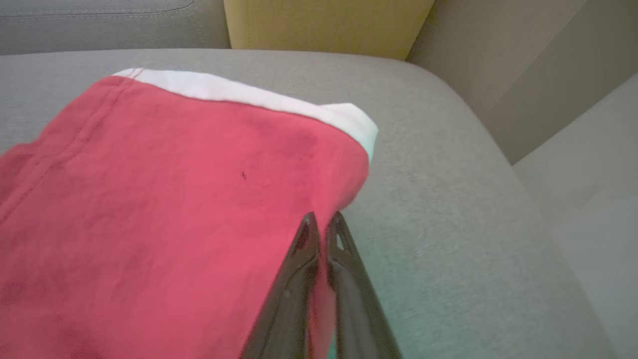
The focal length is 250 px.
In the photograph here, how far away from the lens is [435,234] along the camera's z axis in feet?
0.602

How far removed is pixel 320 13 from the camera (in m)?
0.327

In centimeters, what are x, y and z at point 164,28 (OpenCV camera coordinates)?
(-22.8, -25.3, 35.1)

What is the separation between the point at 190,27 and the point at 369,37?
0.903ft

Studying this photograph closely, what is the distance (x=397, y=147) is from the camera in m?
0.219

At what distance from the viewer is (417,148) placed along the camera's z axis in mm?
226

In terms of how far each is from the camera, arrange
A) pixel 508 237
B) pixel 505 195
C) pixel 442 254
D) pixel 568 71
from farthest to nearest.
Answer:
1. pixel 568 71
2. pixel 505 195
3. pixel 508 237
4. pixel 442 254

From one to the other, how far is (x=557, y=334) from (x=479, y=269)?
0.068 meters

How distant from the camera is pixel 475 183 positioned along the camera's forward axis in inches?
8.74

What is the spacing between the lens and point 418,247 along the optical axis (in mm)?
174

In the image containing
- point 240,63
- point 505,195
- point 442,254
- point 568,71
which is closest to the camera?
point 442,254

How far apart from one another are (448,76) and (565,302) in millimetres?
356

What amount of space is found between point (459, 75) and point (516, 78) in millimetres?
88

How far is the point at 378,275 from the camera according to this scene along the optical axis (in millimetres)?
157

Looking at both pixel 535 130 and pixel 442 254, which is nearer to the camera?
pixel 442 254

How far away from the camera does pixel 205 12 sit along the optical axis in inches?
14.71

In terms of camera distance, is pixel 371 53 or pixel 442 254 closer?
pixel 442 254

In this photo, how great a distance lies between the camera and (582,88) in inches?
12.62

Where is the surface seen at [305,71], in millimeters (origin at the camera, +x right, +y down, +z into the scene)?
(-14, -137, 259)

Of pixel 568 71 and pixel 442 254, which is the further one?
pixel 568 71

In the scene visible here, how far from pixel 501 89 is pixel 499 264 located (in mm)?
271

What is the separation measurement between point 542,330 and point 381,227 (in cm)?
13.1

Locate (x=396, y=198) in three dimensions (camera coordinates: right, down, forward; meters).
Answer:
(0.060, -0.001, 0.191)
